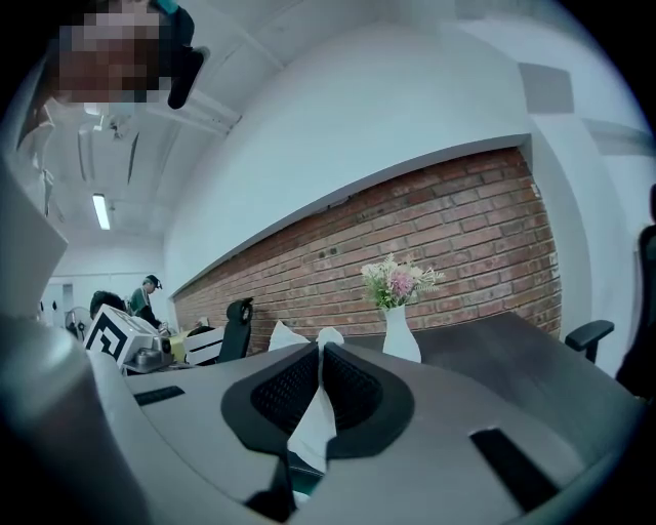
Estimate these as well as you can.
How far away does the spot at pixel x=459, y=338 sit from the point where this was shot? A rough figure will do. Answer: 40 cm
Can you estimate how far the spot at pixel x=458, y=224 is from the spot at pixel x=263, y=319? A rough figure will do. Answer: 127 cm
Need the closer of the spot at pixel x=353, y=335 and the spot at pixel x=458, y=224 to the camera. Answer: The spot at pixel x=458, y=224
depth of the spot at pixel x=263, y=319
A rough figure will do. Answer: 106 cm
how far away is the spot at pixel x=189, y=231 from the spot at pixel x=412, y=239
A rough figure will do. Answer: 236 cm
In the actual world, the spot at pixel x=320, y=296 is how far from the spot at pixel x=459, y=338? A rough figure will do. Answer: 65 cm
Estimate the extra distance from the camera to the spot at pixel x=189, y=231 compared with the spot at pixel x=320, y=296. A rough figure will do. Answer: 76 cm
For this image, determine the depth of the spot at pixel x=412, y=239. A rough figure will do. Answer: 60 cm
